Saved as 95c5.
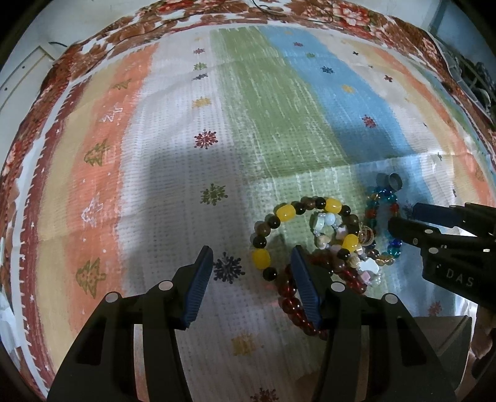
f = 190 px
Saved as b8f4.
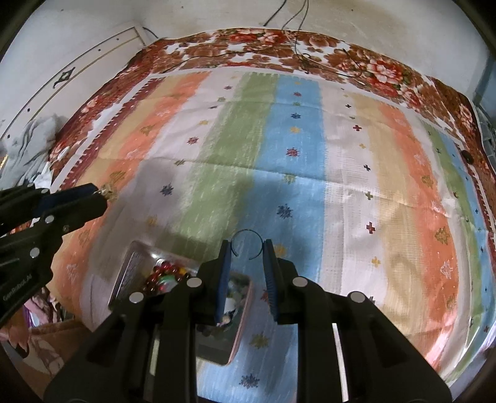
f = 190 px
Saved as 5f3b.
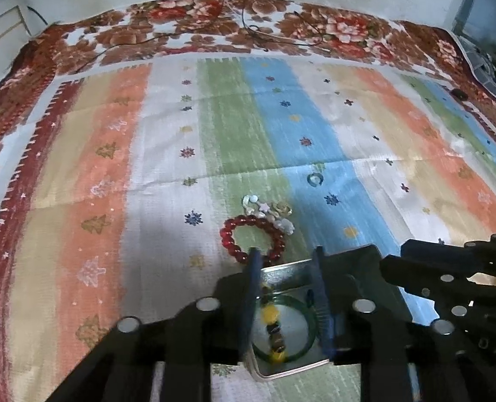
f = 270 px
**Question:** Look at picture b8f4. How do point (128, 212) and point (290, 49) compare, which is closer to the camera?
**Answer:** Point (128, 212) is in front.

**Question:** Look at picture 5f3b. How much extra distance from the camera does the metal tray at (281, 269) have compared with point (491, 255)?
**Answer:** 12.2 cm, approximately.

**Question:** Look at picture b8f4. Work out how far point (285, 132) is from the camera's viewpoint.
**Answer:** Depth: 34.8 cm.

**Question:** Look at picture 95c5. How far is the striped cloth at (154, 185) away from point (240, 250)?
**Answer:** Approximately 9.2 cm.

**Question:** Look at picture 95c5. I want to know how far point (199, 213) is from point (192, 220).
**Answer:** ~0.8 cm

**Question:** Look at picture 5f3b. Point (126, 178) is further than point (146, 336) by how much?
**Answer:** Just about 28.1 cm.

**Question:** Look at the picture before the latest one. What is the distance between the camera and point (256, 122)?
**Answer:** It's about 36.8 cm away.

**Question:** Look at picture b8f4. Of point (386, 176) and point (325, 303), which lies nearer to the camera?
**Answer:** point (325, 303)

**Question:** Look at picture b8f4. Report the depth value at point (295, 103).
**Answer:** I'd estimate 40.5 cm.

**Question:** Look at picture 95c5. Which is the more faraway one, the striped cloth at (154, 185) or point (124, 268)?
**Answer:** The more distant is the striped cloth at (154, 185).

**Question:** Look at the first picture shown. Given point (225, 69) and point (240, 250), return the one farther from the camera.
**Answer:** I think point (225, 69).

